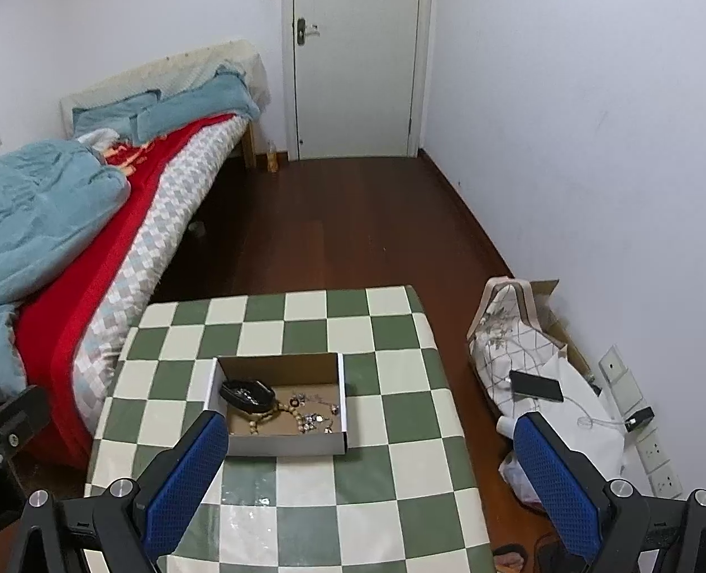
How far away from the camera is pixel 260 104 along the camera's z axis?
201.7 cm

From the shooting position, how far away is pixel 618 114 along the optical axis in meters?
0.612

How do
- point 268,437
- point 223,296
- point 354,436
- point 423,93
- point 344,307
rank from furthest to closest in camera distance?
point 423,93 > point 223,296 > point 344,307 > point 354,436 > point 268,437

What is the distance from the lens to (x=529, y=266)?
1.157 metres

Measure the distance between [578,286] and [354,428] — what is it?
82.3 centimetres

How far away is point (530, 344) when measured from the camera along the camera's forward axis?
2.888ft

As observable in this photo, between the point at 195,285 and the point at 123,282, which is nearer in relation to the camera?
the point at 123,282

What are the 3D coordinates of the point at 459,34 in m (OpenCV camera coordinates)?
(0.548, -1.395, 1.440)

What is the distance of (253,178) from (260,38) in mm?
988

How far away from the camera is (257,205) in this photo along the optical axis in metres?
1.875

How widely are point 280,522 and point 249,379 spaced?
21.4 centimetres

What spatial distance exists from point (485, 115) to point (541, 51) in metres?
0.509

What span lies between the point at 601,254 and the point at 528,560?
0.849 m

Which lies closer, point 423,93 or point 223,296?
point 223,296

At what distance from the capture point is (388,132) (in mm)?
2310

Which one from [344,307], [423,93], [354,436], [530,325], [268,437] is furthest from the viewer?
[423,93]

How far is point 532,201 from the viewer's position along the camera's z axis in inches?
43.26

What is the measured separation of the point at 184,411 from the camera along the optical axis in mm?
462

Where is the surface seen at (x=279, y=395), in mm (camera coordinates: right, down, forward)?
(-111, 161, 488)

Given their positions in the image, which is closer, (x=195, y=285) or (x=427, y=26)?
(x=195, y=285)

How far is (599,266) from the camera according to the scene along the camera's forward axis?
781 millimetres

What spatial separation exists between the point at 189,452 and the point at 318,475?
0.372 metres

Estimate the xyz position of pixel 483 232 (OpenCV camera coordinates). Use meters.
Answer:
(0.615, -0.263, 1.544)
